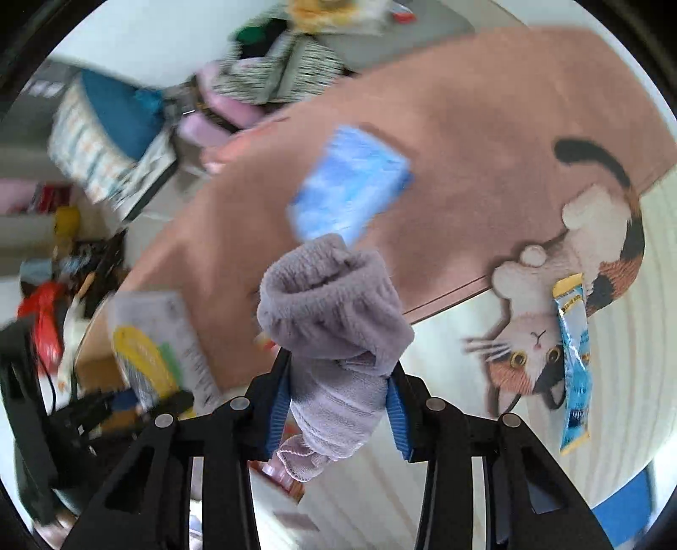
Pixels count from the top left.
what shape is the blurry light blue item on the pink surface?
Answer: It's roughly rectangular.
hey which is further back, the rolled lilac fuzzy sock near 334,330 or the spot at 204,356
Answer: The spot at 204,356
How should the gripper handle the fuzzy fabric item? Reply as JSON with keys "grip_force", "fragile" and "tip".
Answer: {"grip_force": "light to moderate", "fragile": false, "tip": "Squeeze across the rolled bundle and keep hold of the folded cuff so it doesn't unroll."}
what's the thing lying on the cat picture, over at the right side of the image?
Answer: It's a slim blue packet with yellow ends, like a snack or stick wrapper.
